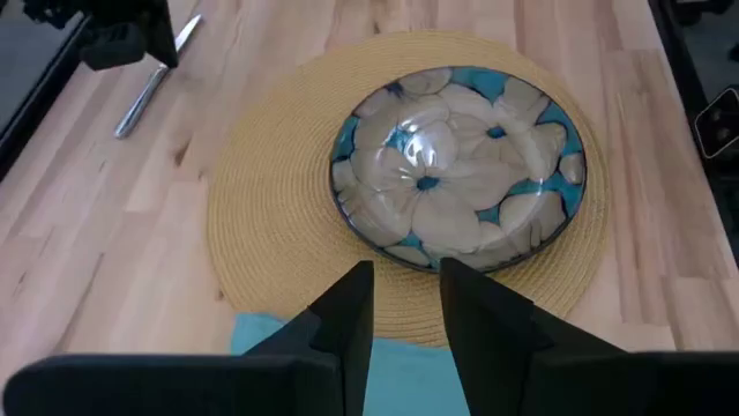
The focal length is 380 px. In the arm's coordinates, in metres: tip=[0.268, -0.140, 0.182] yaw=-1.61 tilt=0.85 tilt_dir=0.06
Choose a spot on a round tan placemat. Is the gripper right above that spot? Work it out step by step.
Round tan placemat: at (285, 247)
Going straight down, the gripper lands at: (415, 357)
Offset right in the picture: about -0.112 m
Offset up in the picture: about 0.097 m
Picture right, in the arm's axes = (cos(yaw), sin(yaw)) = (cos(-1.61), sin(-1.61)) = (-0.039, -0.999)
Picture up, in the arm's axes = (-sin(yaw), cos(yaw)) = (0.999, -0.039)
Move = offset right * picture right + offset up * picture up = -0.112 * (-0.039, -0.999) + 0.097 * (0.999, -0.039) = (0.101, 0.108) m
Target = tip + move = (0.268, -0.140) + (0.101, 0.108) = (0.369, -0.032) m
Length of the move = sqrt(0.101^2 + 0.108^2) = 0.148 m
Lined up (within 0.02 m)? 0.148 >= 0.02, so no
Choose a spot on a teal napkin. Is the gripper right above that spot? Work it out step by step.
Teal napkin: at (413, 387)
Going straight down, the gripper lands at: (415, 357)
Offset right in the picture: about -0.002 m
Offset up in the picture: about -0.019 m
Picture right, in the arm's axes = (cos(yaw), sin(yaw)) = (cos(-1.61), sin(-1.61)) = (-0.039, -0.999)
Picture up, in the arm's axes = (-sin(yaw), cos(yaw)) = (0.999, -0.039)
Move = offset right * picture right + offset up * picture up = -0.002 * (-0.039, -0.999) + (-0.019) * (0.999, -0.039) = (-0.019, 0.003) m
Target = tip + move = (0.268, -0.140) + (-0.019, 0.003) = (0.249, -0.137) m
Length of the move = sqrt((-0.019)^2 + 0.003^2) = 0.019 m
Lined up (within 0.02 m)? 0.019 < 0.02, so yes
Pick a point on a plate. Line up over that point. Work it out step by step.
Plate: at (457, 171)
Going straight down, the gripper lands at: (415, 357)
Offset right in the picture: about 0.045 m
Offset up in the picture: about 0.156 m
Picture right, in the arm's axes = (cos(yaw), sin(yaw)) = (cos(-1.61), sin(-1.61)) = (-0.039, -0.999)
Picture up, in the arm's axes = (-sin(yaw), cos(yaw)) = (0.999, -0.039)
Move = offset right * picture right + offset up * picture up = 0.045 * (-0.039, -0.999) + 0.156 * (0.999, -0.039) = (0.154, -0.051) m
Target = tip + move = (0.268, -0.140) + (0.154, -0.051) = (0.422, -0.191) m
Length of the move = sqrt(0.154^2 + (-0.051)^2) = 0.162 m
Lined up before the move (within 0.02 m)? 0.162 >= 0.02, so no
